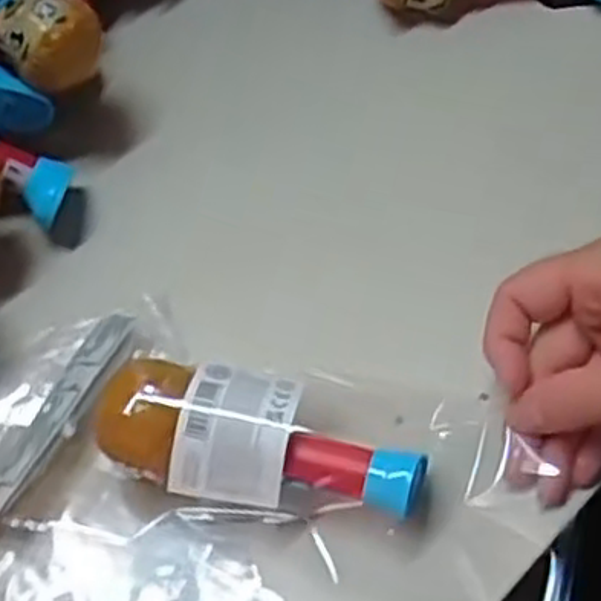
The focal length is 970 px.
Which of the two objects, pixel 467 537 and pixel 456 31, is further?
pixel 456 31

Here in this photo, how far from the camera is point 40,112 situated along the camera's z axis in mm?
452

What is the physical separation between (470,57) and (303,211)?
0.130 m

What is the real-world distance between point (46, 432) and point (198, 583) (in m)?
0.082

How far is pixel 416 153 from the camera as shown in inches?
22.01

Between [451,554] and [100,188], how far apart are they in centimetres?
24.7

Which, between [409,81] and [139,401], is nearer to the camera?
[139,401]

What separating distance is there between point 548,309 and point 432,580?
0.109 meters

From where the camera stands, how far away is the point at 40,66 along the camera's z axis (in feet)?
1.411

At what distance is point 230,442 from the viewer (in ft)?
1.170

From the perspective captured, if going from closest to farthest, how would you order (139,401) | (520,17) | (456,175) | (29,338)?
(139,401), (29,338), (520,17), (456,175)

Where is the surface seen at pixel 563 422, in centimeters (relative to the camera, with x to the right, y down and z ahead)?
(9.7, 4.5, 35.2)

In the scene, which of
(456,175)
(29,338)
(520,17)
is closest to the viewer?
(29,338)

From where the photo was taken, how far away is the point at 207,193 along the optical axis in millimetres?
537

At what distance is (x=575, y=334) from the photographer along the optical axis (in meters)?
0.368

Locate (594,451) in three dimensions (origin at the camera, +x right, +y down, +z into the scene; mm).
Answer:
(113, 58, 365)

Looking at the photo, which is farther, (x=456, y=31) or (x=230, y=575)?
(x=456, y=31)

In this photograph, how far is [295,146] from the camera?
54.4cm

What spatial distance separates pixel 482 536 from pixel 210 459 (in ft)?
0.343

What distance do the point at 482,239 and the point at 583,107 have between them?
0.329 ft

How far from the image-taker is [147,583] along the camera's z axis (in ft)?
1.188

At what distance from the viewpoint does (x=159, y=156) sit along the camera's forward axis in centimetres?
50.9

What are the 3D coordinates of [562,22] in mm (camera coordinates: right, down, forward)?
(143, -152, 515)
